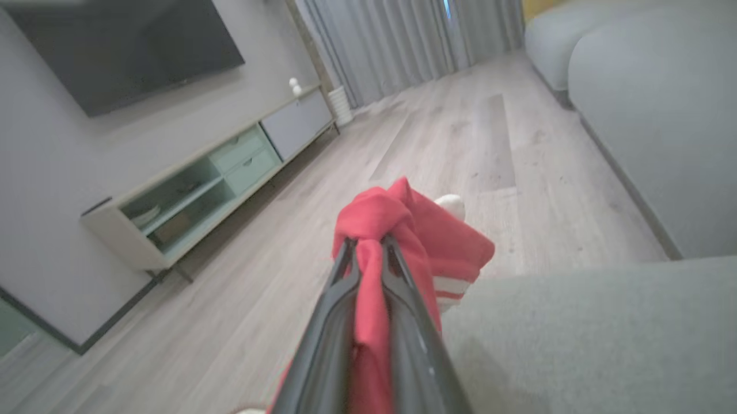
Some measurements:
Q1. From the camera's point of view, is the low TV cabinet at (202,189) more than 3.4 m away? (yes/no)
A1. No.

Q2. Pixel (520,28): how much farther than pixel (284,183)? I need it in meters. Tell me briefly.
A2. The distance from the camera to pixel (520,28) exceeds that to pixel (284,183) by 0.52 m.

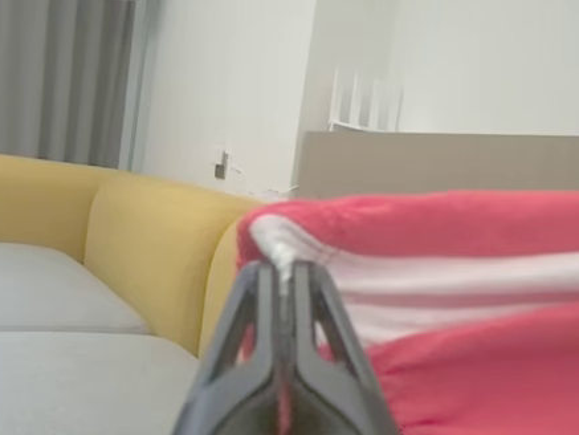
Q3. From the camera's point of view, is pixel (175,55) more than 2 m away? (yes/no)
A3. Yes.

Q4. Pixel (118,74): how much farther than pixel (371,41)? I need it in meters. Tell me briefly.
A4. The distance from the camera to pixel (118,74) exceeds that to pixel (371,41) by 1.60 m.

